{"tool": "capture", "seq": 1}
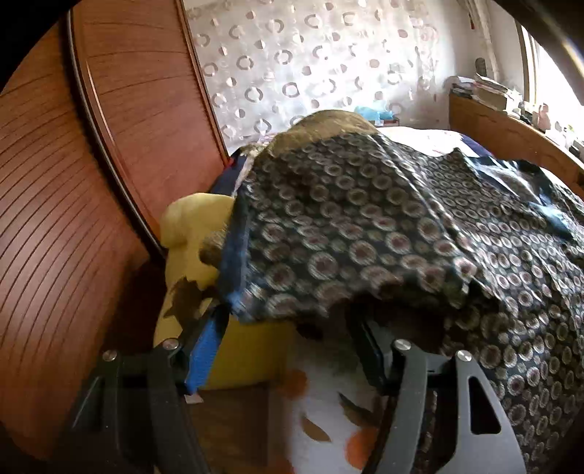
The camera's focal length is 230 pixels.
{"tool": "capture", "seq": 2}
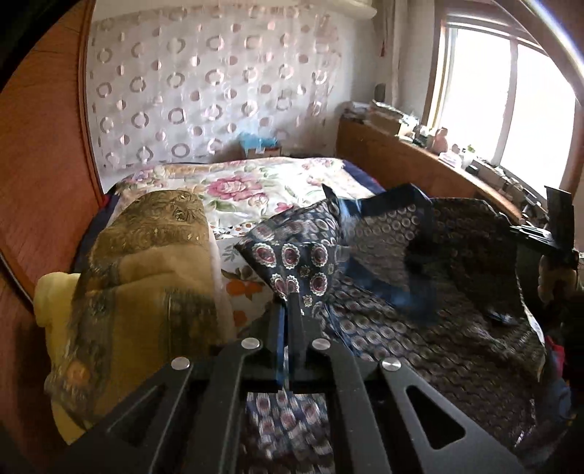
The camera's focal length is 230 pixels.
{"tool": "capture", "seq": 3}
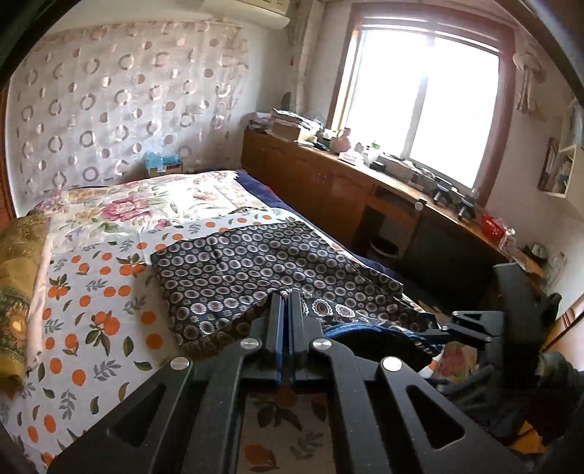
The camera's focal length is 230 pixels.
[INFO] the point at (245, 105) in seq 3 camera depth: 1.833 meters
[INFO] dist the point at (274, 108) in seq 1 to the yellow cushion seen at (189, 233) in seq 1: 1.716 meters
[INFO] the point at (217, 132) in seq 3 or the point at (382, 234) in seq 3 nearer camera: the point at (382, 234) in seq 3
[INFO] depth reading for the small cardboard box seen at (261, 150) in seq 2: 1.671 meters
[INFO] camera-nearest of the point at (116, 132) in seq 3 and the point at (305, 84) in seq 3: the point at (116, 132) in seq 3
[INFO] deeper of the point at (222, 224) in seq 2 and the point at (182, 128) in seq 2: the point at (182, 128) in seq 2
